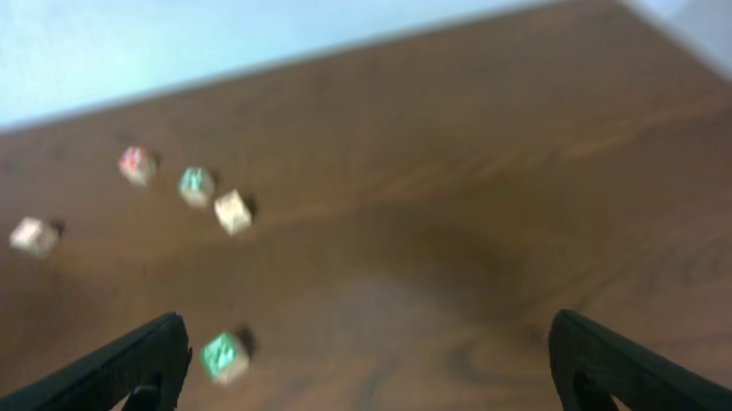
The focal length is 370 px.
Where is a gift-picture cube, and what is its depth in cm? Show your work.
Position in the image: (197, 182)
Opposite edges: (196, 167), (196, 206)
Span in pixels = 206 − 167 = 39 px
True span ≈ 5.2 cm
Distance from the camera = focal length × true span ÷ span in pixels = 370 × 5.2 ÷ 39 = 49.3 cm
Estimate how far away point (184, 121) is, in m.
0.59
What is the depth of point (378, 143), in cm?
51.0
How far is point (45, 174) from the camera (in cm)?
56.7
